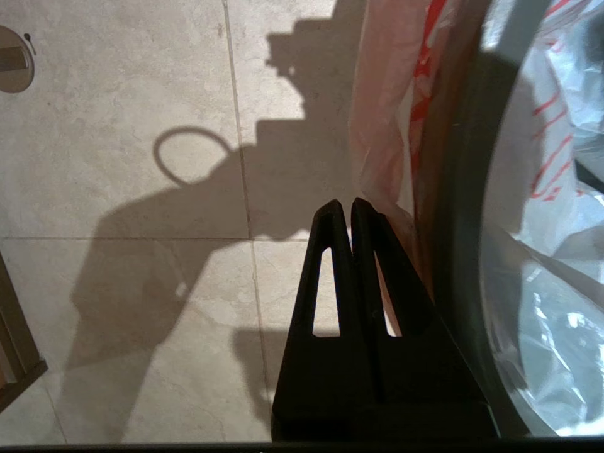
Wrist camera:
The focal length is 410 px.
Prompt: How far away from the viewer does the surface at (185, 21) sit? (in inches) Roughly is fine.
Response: 15

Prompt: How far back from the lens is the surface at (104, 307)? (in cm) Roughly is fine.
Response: 49

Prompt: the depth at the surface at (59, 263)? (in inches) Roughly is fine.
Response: 19

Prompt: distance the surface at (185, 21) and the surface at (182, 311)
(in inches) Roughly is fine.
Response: 12

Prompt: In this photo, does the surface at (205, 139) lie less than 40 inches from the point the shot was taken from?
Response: yep

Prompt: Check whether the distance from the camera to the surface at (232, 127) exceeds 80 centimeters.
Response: nope

